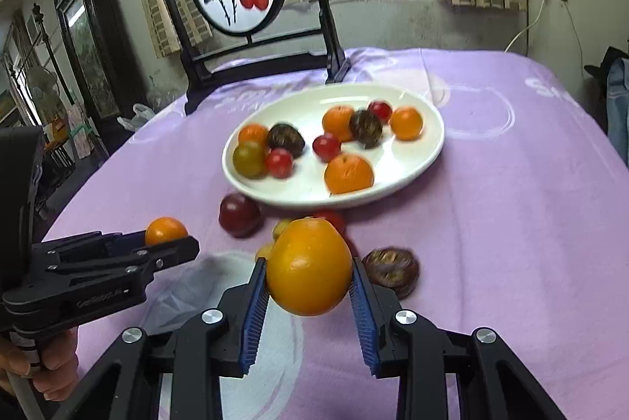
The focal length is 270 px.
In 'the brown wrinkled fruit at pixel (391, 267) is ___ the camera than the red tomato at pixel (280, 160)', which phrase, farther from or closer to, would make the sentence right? Closer to
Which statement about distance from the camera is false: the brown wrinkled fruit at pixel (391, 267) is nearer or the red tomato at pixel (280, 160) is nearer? The red tomato is nearer
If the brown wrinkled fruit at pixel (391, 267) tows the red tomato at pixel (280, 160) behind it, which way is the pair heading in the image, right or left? Right
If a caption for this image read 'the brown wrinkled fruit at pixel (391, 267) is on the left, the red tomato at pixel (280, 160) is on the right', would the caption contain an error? Yes
